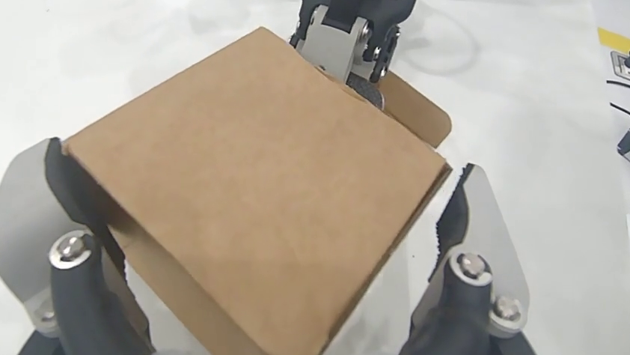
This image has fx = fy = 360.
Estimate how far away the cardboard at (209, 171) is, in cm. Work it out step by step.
Actual span ≈ 8.4 cm
Endpoints: (119, 108), (368, 284)
Span in the image = √((368 − 119)² + (284 − 108)²) = 305 px
Distance = focal length × actual span / span in the image = 360 × 8.4 / 305 = 9.9 cm
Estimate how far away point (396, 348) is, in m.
0.15
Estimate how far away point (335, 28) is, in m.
0.14
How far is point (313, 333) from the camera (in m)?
0.08
